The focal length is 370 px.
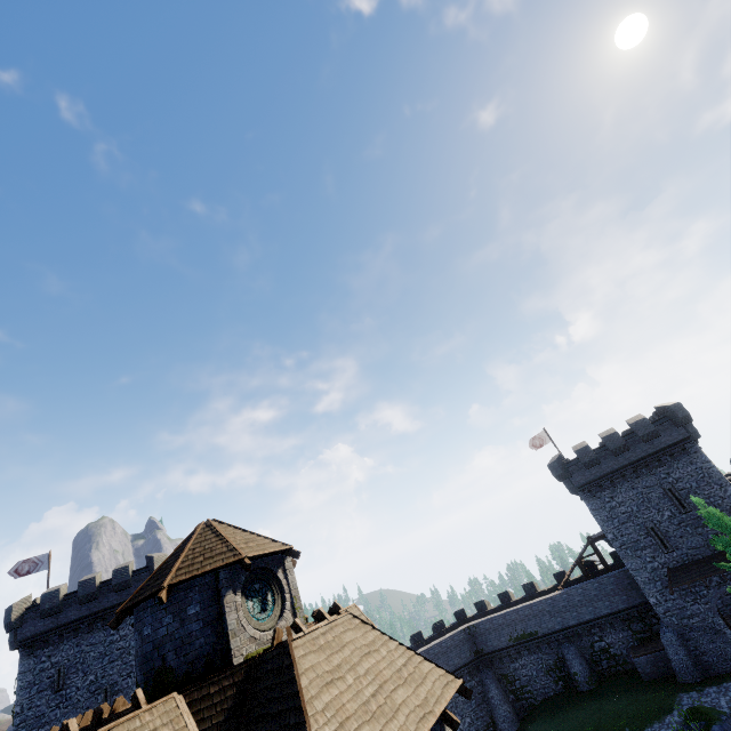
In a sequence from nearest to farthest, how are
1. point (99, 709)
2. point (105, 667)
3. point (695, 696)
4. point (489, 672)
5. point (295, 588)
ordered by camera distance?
1. point (99, 709)
2. point (295, 588)
3. point (695, 696)
4. point (105, 667)
5. point (489, 672)

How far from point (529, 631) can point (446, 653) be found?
8408 millimetres

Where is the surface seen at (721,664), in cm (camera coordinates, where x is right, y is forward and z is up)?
(2525, 2594, -2120)

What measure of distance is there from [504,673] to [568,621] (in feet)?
27.5

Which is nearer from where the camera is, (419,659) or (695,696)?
(419,659)

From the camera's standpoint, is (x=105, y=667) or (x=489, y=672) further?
(x=489, y=672)

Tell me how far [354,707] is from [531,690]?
1436 inches

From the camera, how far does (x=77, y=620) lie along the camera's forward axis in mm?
30047

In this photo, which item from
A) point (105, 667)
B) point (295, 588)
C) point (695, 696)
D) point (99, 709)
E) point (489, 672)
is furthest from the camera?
point (489, 672)

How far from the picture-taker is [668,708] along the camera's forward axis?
25797mm

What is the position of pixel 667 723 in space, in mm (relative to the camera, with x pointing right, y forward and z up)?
(21245, 25703, -25181)

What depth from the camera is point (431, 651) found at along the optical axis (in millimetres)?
36062

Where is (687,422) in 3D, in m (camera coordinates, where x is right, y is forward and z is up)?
(26.57, 30.20, -4.67)

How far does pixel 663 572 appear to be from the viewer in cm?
2900

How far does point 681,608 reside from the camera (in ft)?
91.8

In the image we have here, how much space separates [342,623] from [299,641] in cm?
201

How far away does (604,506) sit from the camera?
32000 mm

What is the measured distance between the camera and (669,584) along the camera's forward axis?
2822 centimetres

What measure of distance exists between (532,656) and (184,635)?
122 feet

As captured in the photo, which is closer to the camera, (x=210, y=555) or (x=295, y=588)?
(x=210, y=555)

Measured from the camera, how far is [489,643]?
36.4m

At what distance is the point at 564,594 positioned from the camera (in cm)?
3431

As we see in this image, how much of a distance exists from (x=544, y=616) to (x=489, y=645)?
6.42 meters
